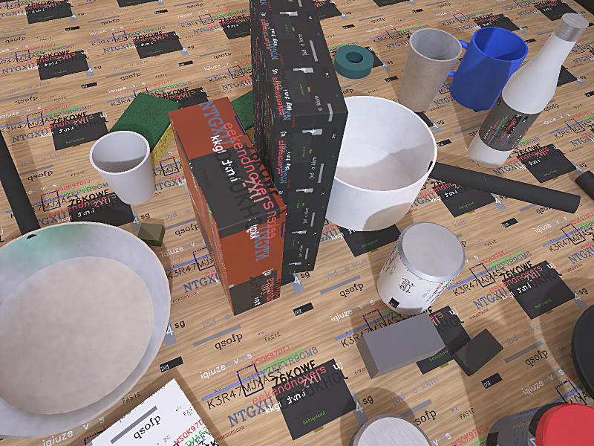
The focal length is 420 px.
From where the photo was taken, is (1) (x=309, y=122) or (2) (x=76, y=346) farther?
(2) (x=76, y=346)

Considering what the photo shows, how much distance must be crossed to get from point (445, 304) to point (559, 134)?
403mm

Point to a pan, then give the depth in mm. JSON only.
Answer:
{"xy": [72, 317], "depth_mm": 495}

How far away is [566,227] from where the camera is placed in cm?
61.3

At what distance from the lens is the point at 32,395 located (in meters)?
0.449

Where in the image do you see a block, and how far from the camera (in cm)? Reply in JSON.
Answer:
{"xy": [399, 345], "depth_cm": 46.6}

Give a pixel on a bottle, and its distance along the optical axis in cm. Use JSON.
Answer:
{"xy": [525, 96], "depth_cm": 54.9}

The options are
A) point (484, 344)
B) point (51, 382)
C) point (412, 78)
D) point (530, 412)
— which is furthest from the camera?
point (412, 78)

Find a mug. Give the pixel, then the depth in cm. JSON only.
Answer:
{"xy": [484, 70], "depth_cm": 67.1}

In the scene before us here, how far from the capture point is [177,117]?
40.1cm

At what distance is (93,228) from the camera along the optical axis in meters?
0.519

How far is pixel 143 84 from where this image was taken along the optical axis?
28.20 inches

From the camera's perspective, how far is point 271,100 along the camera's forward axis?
0.325 m

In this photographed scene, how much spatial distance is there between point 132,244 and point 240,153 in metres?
0.219

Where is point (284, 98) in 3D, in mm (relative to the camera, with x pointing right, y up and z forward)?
(-9, 94, 318)

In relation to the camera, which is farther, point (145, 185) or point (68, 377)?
point (145, 185)

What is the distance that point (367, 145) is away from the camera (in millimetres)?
669

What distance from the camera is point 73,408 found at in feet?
1.459

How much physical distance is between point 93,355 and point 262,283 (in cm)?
20.9

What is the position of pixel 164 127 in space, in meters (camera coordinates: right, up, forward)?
(-0.196, 0.141, 0.620)

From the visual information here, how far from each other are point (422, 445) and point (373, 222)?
10.59 inches
